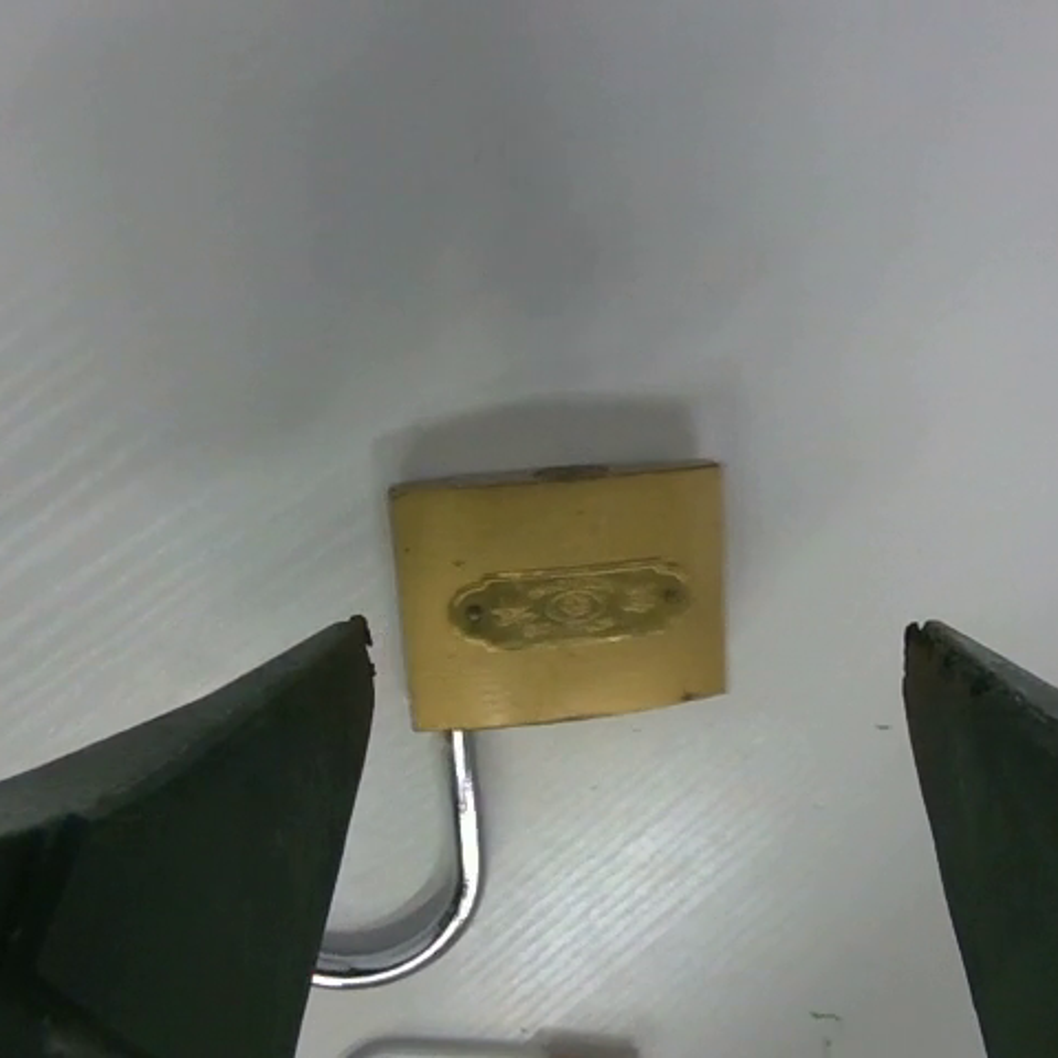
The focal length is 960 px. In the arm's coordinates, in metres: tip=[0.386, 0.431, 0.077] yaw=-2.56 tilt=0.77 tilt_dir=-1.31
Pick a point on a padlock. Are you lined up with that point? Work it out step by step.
Padlock: at (563, 611)
Going straight down, the gripper lands at: (573, 583)
Gap right in the picture ≈ -0.002 m
Gap up in the picture ≈ -0.006 m
Picture right, in the arm's axes = (cos(yaw), sin(yaw)) = (cos(-2.56), sin(-2.56)) = (-0.836, -0.549)
Picture up, in the arm's axes = (-sin(yaw), cos(yaw)) = (0.549, -0.836)
Move = gap right × picture right + gap up × picture up = -0.002 × (-0.836, -0.549) + (-0.006) × (0.549, -0.836) = (-0.002, 0.006) m
Goal = tip + move = (0.386, 0.431) + (-0.002, 0.006) = (0.384, 0.437) m
Length of the move = √((-0.002)² + 0.006²) = 0.006 m
Lined up (within 0.02 m)? 0.006 < 0.02, so yes
